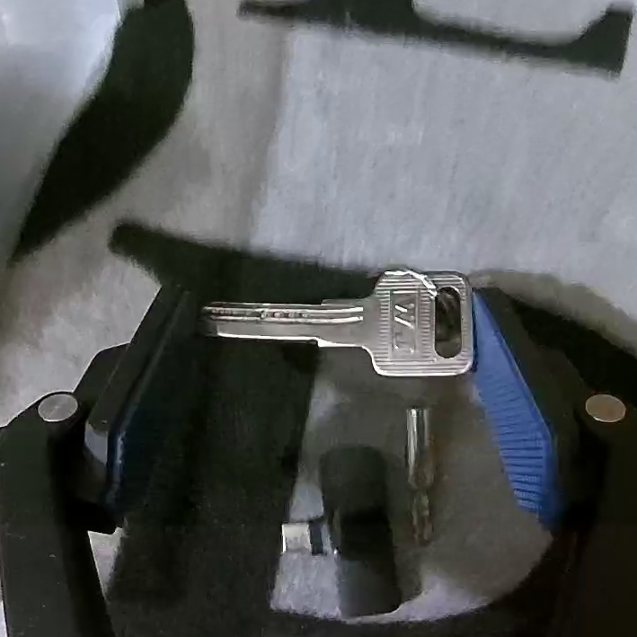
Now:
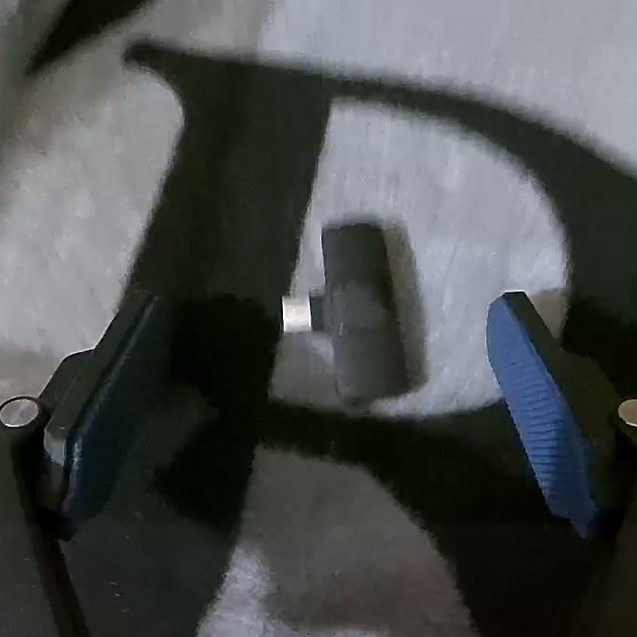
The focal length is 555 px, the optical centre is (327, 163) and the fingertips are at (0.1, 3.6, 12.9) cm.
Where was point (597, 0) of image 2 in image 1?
[614, 138]
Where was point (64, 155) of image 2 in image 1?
[55, 354]
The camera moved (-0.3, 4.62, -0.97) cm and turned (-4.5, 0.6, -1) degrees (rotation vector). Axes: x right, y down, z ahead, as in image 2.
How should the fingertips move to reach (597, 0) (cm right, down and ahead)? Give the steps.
Match in image 1: (614, 138)
Lens distortion: too large to triangulate
Depth by eye ≈ 20.8 cm
Right of the camera ≈ 11.4 cm
Down from the camera ≈ -6.9 cm
From the fingertips = (right, down, depth) − fingertips = (11.4, -6.9, 20.8) − (0.1, 3.6, 12.9) = (11.3, -10.5, 7.9) cm
Between the fingers? no
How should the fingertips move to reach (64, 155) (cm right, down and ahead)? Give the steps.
Match in image 1: (55, 354)
Lens distortion: too large to triangulate
Depth by eye ≈ 16.0 cm
Right of the camera ≈ -8.3 cm
Down from the camera ≈ -0.2 cm
From the fingertips = (right, down, depth) − fingertips = (-8.3, -0.2, 16.0) − (0.1, 3.6, 12.9) = (-8.4, -3.8, 3.1) cm
Between the fingers? no
